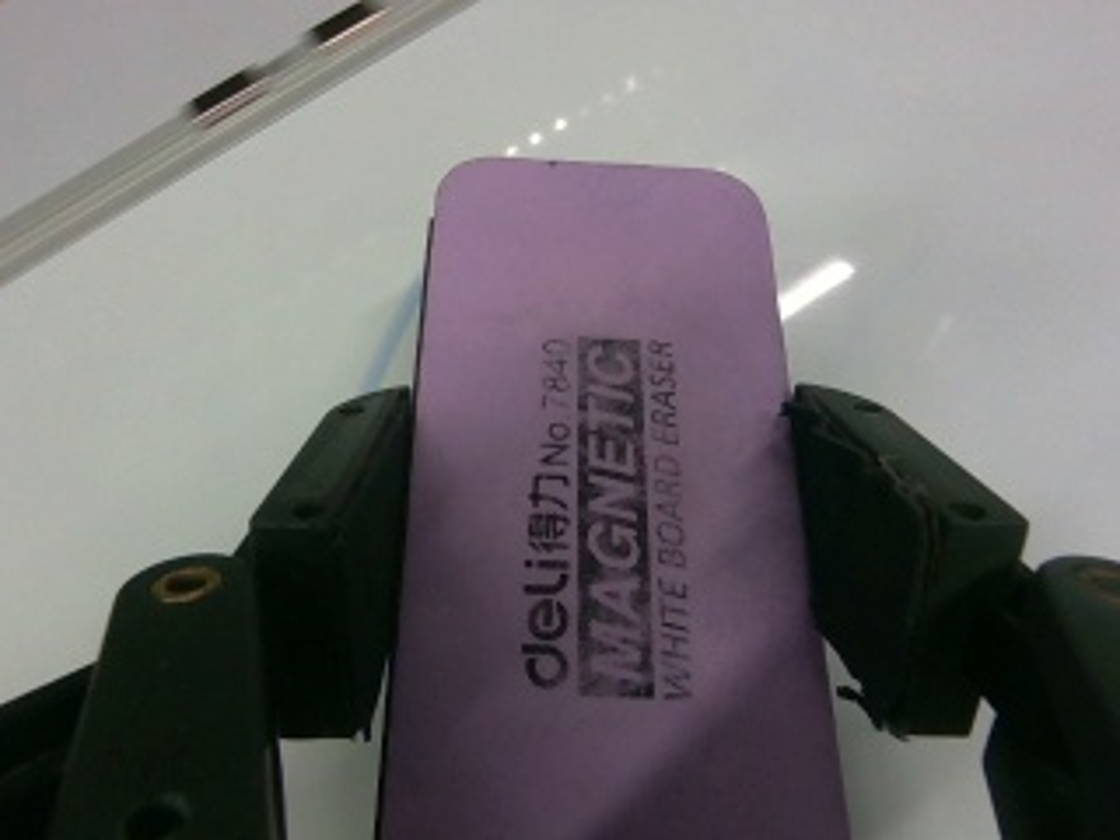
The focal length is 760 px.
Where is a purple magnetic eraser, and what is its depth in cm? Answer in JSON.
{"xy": [614, 708], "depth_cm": 7.7}
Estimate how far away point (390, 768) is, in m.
0.074
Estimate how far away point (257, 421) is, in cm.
14.6
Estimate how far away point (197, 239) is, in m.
0.167
